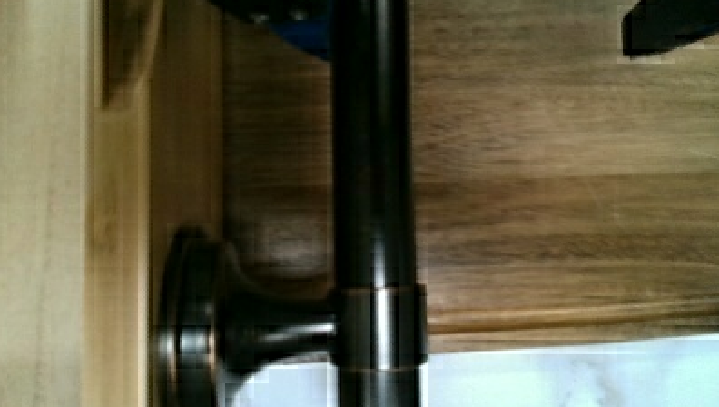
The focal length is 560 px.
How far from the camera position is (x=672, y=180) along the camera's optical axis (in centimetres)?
22.4

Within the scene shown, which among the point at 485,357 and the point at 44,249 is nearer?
the point at 44,249

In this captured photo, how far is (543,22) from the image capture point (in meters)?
0.225

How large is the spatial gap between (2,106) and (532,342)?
21.5 cm

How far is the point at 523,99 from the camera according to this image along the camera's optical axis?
8.73 inches

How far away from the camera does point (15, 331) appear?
19.8 cm

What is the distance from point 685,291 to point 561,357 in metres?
0.055

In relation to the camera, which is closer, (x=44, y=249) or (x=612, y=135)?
(x=44, y=249)

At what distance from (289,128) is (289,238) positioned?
4.2 cm

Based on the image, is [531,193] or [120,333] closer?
[120,333]

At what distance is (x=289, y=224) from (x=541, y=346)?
0.109 m

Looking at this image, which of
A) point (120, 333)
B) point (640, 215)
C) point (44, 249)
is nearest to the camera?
point (120, 333)

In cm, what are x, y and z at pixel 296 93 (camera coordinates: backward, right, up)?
(-21.5, -2.4, 4.2)

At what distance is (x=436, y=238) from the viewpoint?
215 millimetres

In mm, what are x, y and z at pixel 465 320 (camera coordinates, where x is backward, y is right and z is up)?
(-215, 41, -45)

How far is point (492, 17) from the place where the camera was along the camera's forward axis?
224 millimetres

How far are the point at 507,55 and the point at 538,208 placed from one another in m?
0.062

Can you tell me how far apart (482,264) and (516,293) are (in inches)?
0.70

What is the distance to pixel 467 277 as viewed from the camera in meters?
0.216

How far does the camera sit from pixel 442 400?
0.739 feet

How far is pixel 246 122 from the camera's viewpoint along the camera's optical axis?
0.213m

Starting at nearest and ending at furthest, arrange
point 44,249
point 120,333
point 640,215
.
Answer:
point 120,333, point 44,249, point 640,215

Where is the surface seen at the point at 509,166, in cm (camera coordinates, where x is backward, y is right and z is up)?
(-22.0, 5.9, 1.5)
